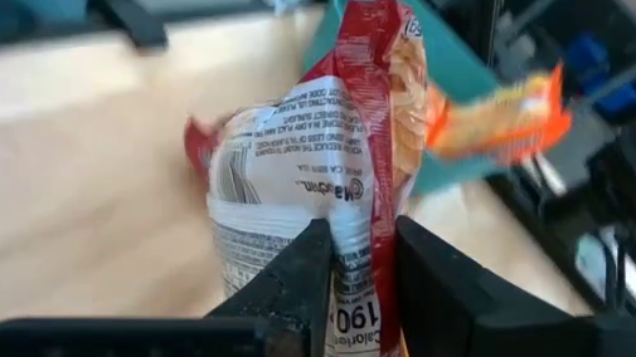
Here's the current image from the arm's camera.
Could you work out the distance between the red noodle packet located at (326, 175) and the spot at (237, 307)?
A. 0.044 m
B. 0.346 m
C. 0.088 m
D. 0.174 m
A
Tell me how far into the scene the spot at (357, 208) sits, measured from the camera.
A. 0.062 m
B. 0.094 m
B
Calculate the distance from the spot at (187, 96) to the spot at (544, 53).
A. 6.355 m
B. 1.452 m
C. 3.038 m
C
From where this photo was taken, how far away is the spot at (442, 58)?
A. 0.235 m
B. 0.134 m
C. 0.076 m
D. 0.412 m
D
